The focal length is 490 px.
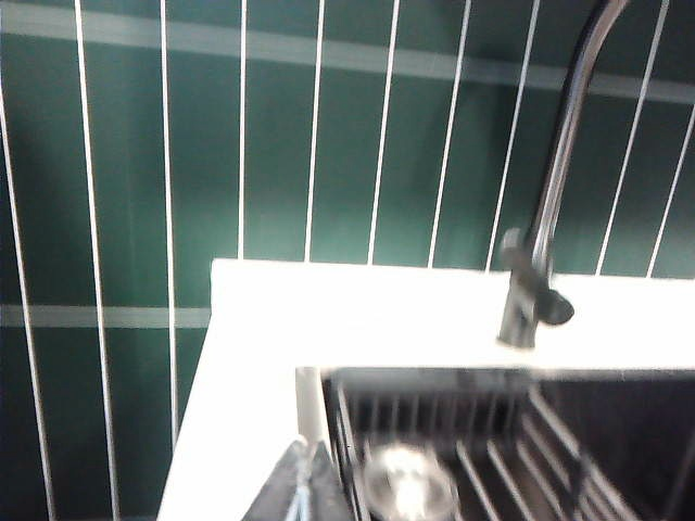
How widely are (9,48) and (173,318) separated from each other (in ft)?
1.038

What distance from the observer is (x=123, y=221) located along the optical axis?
53.9 centimetres

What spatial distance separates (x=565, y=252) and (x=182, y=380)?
50.9 cm

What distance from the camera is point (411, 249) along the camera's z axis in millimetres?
602

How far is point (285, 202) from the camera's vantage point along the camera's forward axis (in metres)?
0.560

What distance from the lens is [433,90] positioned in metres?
0.546

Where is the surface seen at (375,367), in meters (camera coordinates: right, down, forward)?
(0.018, 0.104, 0.486)

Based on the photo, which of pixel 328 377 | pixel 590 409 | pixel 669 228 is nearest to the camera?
pixel 328 377

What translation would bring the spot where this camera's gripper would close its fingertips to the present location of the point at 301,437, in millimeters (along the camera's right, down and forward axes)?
(-34, 99, 290)

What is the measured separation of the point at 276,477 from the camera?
0.084m

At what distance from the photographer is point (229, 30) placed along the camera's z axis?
0.495 meters

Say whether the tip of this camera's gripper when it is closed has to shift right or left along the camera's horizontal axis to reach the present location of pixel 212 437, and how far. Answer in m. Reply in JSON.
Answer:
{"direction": "left", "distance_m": 0.101}

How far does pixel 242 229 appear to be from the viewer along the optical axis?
22.13 inches

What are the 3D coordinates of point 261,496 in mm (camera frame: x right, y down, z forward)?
(-15, 38, 80)

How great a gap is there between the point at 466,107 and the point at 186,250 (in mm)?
355

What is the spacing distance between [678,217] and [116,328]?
71.4cm

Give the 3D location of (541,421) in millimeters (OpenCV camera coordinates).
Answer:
(176, 153, 472)

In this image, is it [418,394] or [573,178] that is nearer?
[418,394]

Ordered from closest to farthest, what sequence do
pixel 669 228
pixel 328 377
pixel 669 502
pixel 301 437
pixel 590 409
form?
1. pixel 301 437
2. pixel 328 377
3. pixel 590 409
4. pixel 669 502
5. pixel 669 228

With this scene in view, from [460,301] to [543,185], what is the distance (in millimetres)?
178

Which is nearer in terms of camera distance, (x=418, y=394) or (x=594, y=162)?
(x=418, y=394)

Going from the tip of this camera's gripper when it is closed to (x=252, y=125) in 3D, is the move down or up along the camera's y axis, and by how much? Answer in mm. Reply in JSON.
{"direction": "up", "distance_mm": 184}

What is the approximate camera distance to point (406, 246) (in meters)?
0.601

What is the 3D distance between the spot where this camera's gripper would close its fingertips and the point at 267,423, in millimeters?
324

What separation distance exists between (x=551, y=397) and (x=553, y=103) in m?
0.331

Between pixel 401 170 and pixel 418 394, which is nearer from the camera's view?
pixel 418 394

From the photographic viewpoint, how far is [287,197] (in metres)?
0.558
